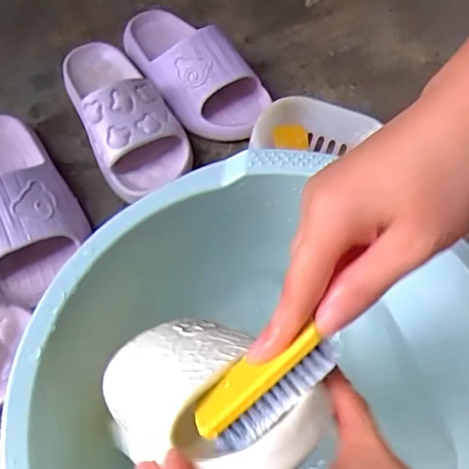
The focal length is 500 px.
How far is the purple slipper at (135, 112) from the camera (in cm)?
59.4
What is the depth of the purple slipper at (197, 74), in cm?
63.8
